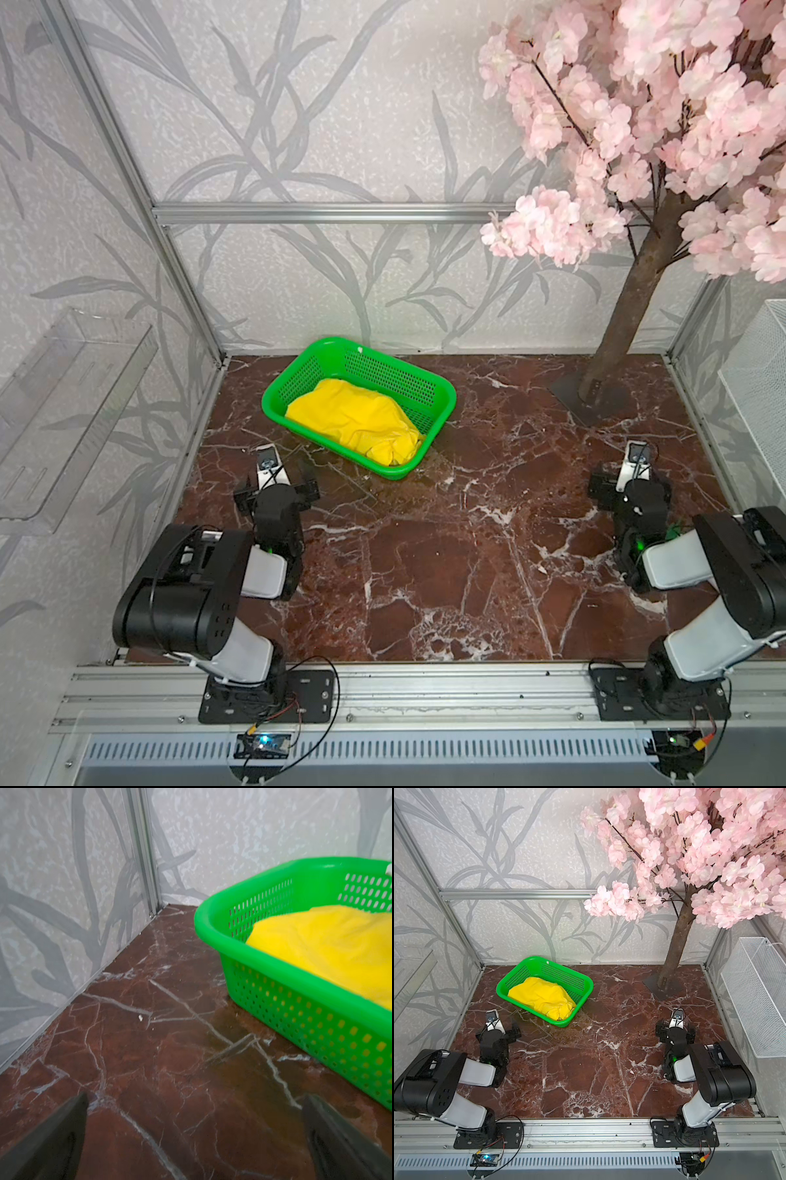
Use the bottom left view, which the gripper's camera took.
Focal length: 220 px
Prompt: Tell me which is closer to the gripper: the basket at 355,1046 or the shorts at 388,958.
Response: The basket.

